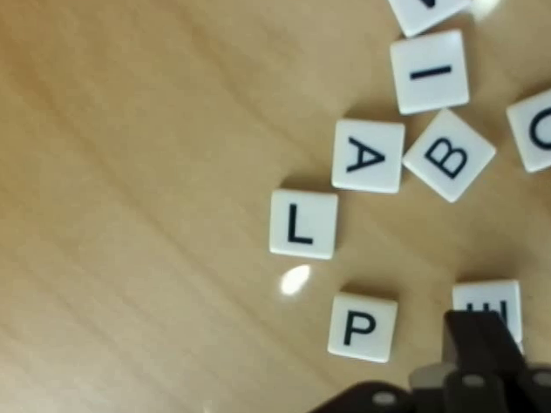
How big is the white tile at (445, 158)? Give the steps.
Physical span ≈ 1.9 cm
Opposite edges: (426, 183), (471, 128)
Span in pixels = √((471 - 426)² + (183 - 128)²) = 71 px
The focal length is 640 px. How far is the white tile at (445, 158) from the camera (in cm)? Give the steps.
Depth = focal length × physical span / span in pixels = 640 × 1.9 / 71 = 17.1 cm
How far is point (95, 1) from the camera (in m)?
0.176
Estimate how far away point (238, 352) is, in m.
0.200
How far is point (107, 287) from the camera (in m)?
0.199
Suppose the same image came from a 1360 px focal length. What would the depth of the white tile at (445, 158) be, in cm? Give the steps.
Depth = focal length × physical span / span in pixels = 1360 × 1.9 / 71 = 36.4 cm
